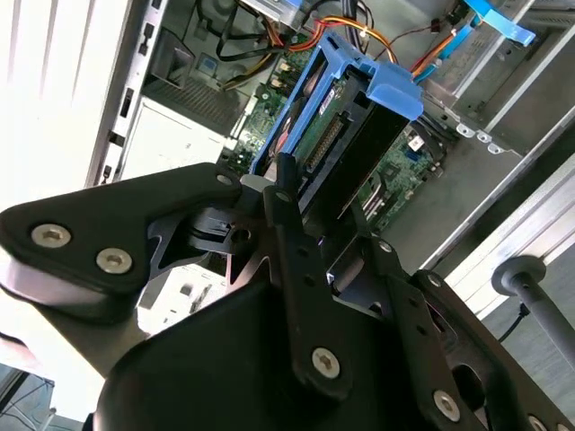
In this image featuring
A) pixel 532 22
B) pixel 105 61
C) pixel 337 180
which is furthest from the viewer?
pixel 532 22

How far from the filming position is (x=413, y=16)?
0.396 meters

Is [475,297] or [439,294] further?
[475,297]

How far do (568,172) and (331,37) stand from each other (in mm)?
479

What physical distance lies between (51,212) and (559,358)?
260.0cm

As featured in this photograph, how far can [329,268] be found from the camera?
132 millimetres

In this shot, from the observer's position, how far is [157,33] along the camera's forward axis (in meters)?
0.267

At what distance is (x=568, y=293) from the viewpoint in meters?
1.659

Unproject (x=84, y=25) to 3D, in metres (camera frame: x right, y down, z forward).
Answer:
(-0.240, -0.224, 0.418)

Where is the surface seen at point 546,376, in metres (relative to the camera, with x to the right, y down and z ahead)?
(1.537, 0.965, 2.079)

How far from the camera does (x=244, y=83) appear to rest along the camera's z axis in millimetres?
434

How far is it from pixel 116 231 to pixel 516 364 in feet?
0.339

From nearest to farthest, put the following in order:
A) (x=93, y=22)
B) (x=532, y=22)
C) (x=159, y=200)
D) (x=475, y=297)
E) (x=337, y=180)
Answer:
(x=159, y=200), (x=337, y=180), (x=532, y=22), (x=93, y=22), (x=475, y=297)

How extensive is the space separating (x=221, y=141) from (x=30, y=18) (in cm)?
31.2

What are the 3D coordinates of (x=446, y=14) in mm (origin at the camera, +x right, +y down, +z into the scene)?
(168, -209, 369)

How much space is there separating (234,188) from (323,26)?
1.003 feet

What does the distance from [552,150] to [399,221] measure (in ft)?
0.733

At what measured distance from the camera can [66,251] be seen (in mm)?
65

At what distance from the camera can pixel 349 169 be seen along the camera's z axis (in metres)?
0.129

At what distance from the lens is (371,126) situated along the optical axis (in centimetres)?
12.2

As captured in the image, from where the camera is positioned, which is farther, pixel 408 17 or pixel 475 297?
pixel 475 297

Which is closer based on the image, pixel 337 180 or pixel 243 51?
pixel 337 180

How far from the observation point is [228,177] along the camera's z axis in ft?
0.366
